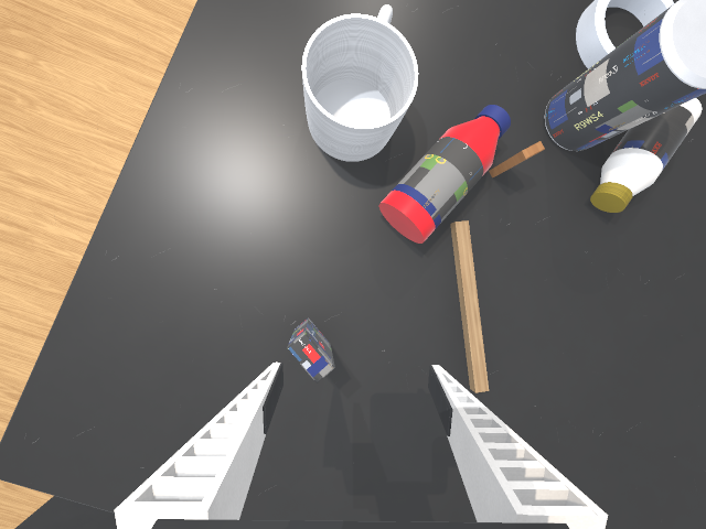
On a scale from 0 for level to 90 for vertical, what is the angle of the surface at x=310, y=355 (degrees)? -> 0
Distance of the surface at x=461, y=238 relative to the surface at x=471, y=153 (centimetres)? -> 7.9
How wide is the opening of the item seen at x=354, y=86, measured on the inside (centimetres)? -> 8.2
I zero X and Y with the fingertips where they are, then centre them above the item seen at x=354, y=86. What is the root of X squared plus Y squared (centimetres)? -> 20.0
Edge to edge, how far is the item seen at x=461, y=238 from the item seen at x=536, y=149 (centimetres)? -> 5.5
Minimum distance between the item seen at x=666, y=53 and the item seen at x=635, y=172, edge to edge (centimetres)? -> 1.4
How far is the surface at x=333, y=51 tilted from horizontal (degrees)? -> 89
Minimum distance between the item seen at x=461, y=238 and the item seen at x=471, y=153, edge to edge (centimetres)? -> 1.5
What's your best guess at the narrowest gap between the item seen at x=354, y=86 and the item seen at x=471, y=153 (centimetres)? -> 3.3
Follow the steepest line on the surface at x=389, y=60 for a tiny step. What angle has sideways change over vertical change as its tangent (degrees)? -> 1
